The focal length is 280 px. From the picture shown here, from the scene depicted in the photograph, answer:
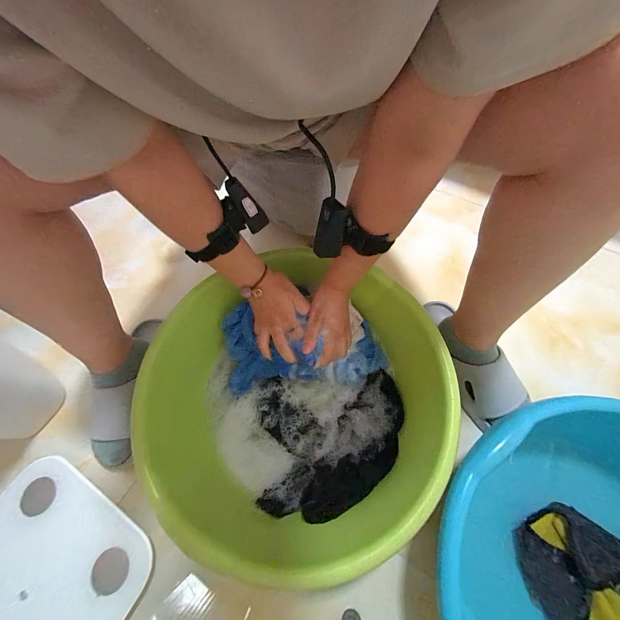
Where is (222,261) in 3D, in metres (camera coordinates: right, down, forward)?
(-0.121, -0.067, 0.382)

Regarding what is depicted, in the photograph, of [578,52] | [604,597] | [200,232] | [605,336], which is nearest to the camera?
[578,52]

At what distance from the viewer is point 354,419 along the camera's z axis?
1.621 feet

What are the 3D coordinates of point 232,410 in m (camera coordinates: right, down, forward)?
(-0.145, 0.186, 0.516)

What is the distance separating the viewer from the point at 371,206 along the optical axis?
1.049 feet

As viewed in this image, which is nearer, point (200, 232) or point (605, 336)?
point (200, 232)

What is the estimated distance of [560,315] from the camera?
622mm

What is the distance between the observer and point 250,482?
458mm

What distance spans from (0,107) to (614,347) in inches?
37.21

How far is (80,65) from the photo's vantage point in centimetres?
16.4

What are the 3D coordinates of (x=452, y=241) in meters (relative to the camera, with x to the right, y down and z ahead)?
(0.373, -0.179, 0.725)

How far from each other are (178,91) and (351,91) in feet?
0.42

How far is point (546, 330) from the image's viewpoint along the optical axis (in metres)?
0.61

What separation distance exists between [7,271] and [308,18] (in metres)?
0.40

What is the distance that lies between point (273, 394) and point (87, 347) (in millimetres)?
313

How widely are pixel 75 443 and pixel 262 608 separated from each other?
1.917 feet

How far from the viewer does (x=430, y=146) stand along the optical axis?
253 mm

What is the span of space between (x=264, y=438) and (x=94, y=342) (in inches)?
12.65

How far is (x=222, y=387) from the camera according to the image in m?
0.53

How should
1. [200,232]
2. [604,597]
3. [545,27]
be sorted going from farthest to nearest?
[604,597], [200,232], [545,27]

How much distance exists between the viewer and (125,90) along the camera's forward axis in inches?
7.44

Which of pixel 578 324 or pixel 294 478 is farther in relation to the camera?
pixel 578 324

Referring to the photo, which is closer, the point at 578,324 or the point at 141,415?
the point at 141,415
